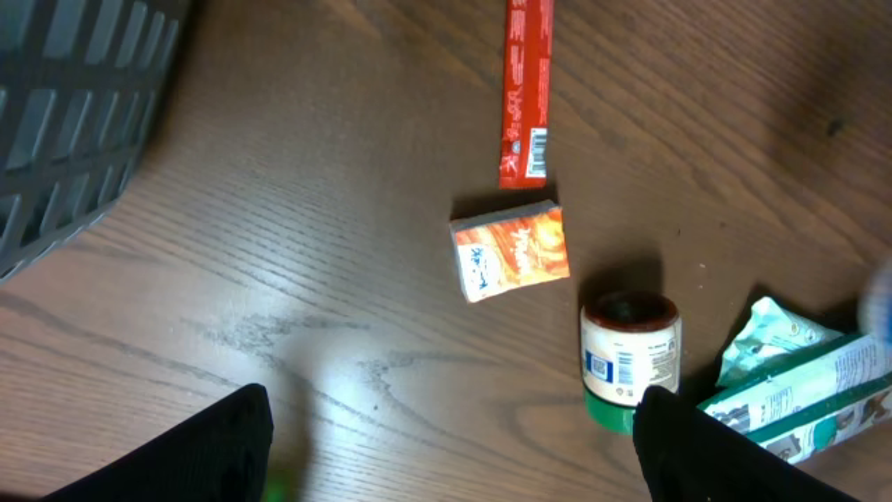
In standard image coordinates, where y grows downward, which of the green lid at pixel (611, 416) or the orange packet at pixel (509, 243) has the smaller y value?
the orange packet
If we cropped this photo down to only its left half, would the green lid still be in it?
no
